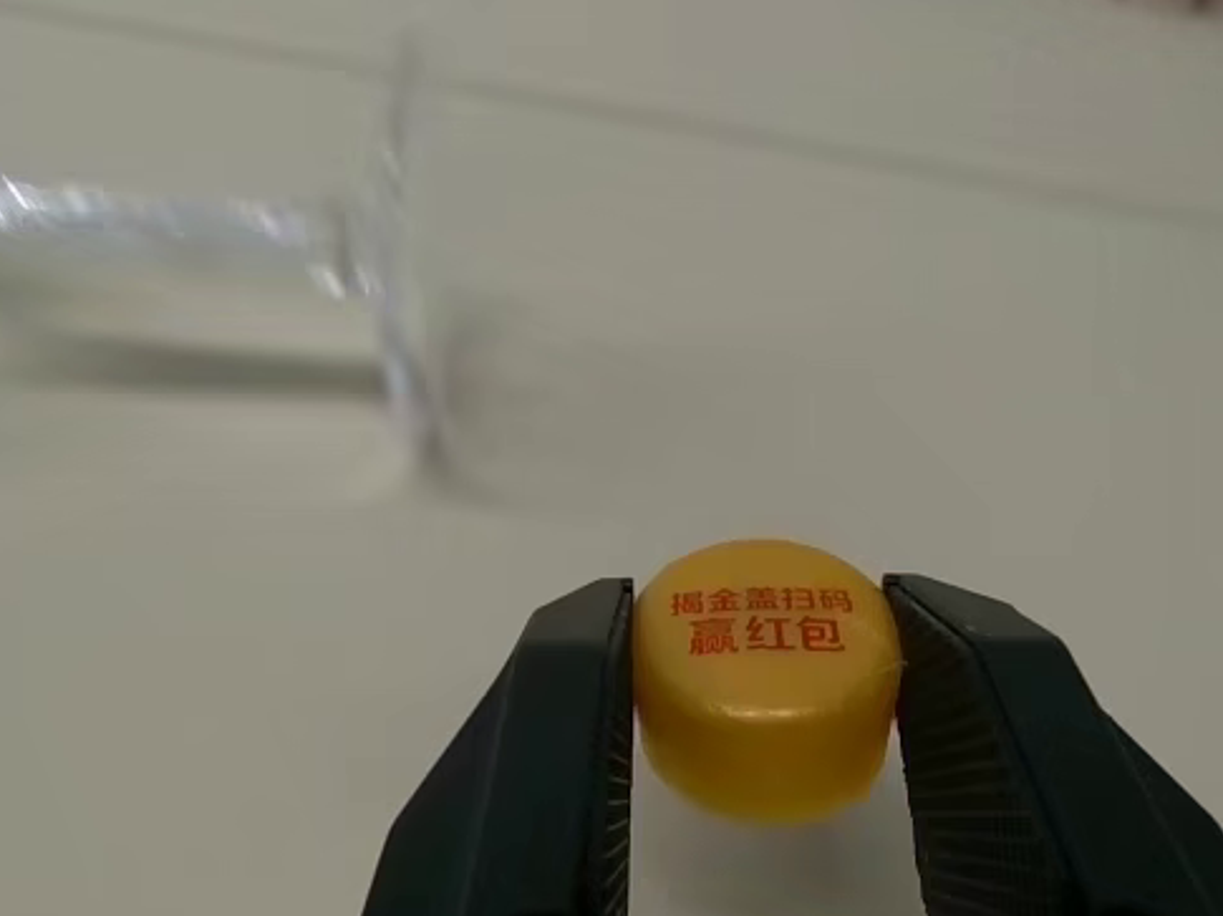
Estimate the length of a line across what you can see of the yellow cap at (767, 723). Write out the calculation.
True span ≈ 2.7 cm
Edge pixels: (767, 541), (767, 823)
Apparent span = 823 - 541 = 282 px
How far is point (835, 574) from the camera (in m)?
0.095
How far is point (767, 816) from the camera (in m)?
0.089
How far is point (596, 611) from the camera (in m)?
0.091
